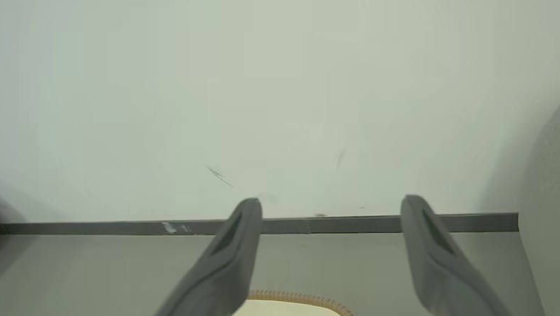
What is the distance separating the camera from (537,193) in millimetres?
399

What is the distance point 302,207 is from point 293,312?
0.911 ft

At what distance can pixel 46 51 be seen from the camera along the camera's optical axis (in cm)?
63.9

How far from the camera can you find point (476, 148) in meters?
0.519

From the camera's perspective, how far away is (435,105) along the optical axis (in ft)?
1.633

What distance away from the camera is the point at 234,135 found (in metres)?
0.641

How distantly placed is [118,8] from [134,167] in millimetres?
331

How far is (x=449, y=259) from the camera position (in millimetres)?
76

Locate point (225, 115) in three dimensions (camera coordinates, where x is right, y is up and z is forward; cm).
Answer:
(-8.8, 7.1, 61.8)

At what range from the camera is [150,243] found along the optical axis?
884mm

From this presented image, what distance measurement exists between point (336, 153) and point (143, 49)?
0.348 metres

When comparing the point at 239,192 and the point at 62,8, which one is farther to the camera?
the point at 239,192

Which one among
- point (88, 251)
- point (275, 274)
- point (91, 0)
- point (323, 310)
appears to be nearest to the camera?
point (323, 310)

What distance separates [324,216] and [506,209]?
0.337 metres

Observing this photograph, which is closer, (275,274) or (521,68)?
(521,68)

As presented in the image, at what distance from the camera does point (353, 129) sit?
0.564 m

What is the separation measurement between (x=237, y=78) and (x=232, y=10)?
0.099m

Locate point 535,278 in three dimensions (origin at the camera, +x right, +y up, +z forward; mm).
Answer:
(321, -149, 391)

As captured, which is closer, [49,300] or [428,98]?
[428,98]

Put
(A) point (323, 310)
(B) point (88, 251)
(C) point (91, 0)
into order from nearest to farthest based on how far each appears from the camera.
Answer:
(A) point (323, 310) → (C) point (91, 0) → (B) point (88, 251)

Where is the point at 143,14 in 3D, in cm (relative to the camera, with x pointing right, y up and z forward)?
(-19.2, 20.5, 54.4)

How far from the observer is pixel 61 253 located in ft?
3.141

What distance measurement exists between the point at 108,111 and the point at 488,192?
0.696 metres
